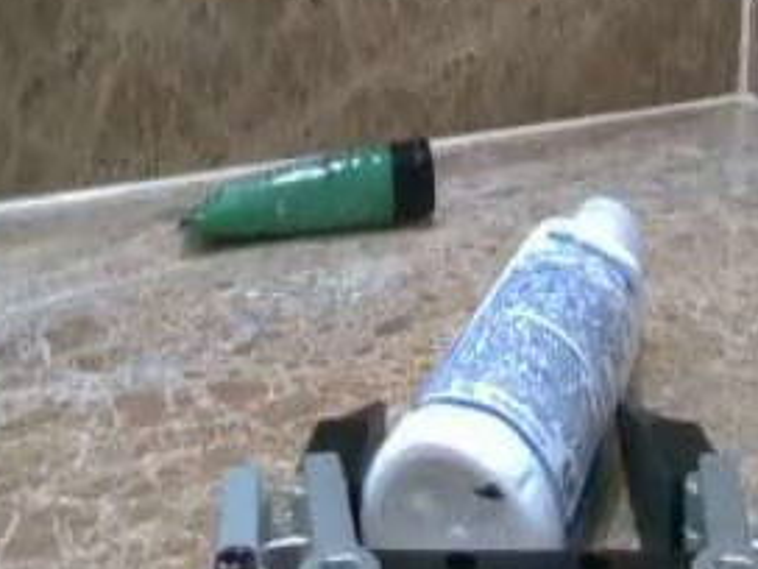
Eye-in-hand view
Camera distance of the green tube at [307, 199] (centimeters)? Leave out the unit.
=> 36.1
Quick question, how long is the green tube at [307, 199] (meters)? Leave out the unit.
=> 0.098
